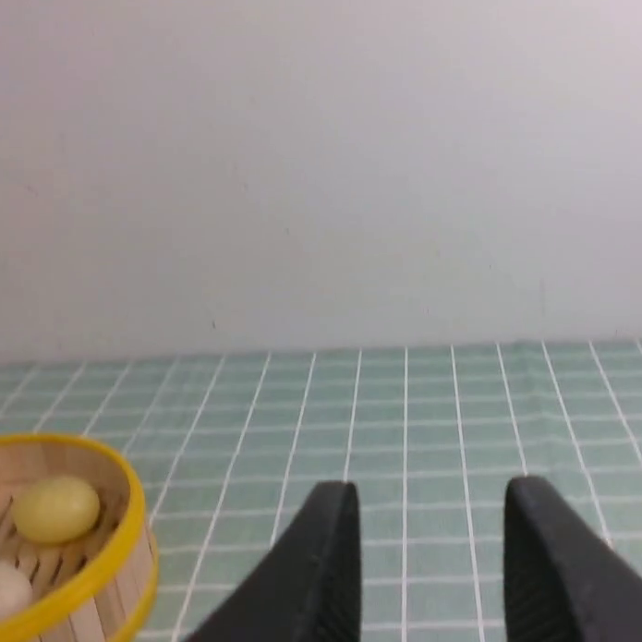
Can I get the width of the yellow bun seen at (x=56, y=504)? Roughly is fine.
approximately 6 cm
